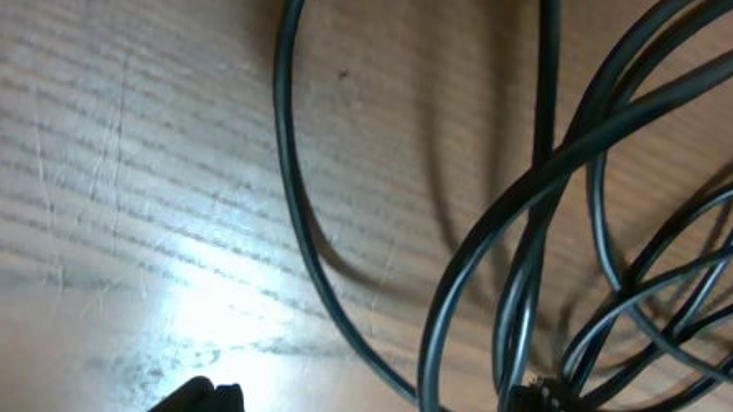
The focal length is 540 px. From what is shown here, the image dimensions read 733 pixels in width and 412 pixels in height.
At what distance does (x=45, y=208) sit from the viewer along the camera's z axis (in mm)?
149

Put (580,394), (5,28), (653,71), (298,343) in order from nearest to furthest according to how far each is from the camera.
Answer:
(5,28)
(653,71)
(298,343)
(580,394)

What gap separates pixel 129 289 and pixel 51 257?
23 millimetres

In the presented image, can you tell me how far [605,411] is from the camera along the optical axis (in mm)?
217

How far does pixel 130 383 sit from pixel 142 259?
0.156 feet

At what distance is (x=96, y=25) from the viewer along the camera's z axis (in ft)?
0.435

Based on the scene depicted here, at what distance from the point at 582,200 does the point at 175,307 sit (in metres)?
0.135

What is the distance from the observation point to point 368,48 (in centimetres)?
14.5

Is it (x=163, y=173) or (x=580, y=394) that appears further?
(x=580, y=394)

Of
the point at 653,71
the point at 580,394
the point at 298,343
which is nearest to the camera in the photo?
the point at 653,71

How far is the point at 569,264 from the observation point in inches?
7.23

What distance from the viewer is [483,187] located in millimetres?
166

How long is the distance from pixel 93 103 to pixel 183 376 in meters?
0.093

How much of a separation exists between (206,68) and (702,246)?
17.7 cm

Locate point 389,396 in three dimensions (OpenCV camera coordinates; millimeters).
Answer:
(9, 70, 196)

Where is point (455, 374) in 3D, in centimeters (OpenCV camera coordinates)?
(3.3, 6.3, 19.6)

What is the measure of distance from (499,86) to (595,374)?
126 millimetres

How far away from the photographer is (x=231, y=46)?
0.139m

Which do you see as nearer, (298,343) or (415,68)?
(415,68)

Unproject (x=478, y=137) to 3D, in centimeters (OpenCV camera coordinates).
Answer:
(3.3, -2.0, 16.0)

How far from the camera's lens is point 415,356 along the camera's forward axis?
0.623 feet

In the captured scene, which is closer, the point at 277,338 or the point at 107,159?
the point at 107,159

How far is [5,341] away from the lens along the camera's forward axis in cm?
16.3
